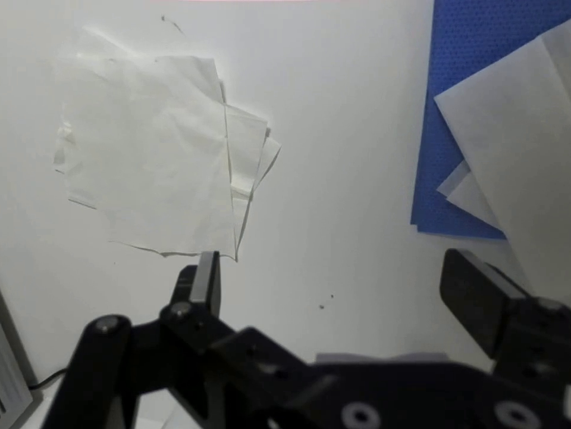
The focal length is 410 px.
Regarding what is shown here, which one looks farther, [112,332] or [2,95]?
[2,95]

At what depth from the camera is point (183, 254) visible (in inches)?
16.92

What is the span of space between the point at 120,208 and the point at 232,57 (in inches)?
7.86

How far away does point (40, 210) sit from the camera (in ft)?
1.450

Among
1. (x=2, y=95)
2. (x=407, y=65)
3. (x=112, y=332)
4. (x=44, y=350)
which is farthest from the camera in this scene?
(x=44, y=350)

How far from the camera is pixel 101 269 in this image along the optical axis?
1.524 feet

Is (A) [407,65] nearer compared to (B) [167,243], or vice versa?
(A) [407,65]

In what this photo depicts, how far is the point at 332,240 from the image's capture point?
386 millimetres

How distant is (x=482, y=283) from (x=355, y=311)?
0.291 meters

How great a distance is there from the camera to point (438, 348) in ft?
1.370

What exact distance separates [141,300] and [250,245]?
16.8cm

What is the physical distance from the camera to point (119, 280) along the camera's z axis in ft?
1.531

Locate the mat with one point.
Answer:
(468,36)

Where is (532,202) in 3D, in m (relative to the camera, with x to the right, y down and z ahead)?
(0.184, -0.009, 0.325)

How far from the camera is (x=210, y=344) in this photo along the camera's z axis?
9.6cm

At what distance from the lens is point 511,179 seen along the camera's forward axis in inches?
12.60

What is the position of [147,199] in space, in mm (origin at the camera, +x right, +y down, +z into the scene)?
(-141, -15, 403)

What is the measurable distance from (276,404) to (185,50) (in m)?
0.319
